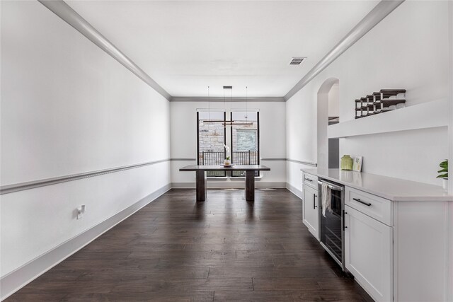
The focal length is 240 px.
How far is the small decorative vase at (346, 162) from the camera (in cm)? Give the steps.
Opposite edges: (346, 154), (346, 170)
Real size ≈ 21.4 cm
Size in the image = 170 - 154 = 16 px
Distance from the camera = focal length · real size / size in the image = 240 · 21.4 / 16 = 321.0 cm
